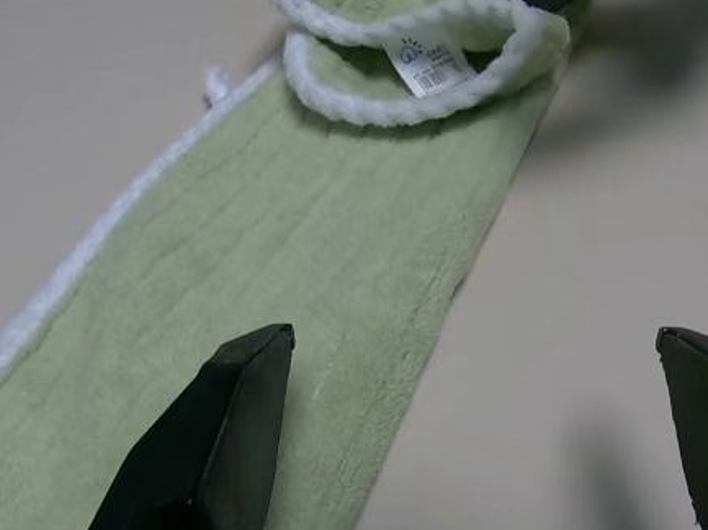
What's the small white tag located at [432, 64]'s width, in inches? 0.9 inches
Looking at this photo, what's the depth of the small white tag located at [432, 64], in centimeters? 24.3 centimeters
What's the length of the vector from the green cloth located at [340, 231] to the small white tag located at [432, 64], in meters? 0.078 meters
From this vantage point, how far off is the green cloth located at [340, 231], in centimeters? 21.3 centimeters
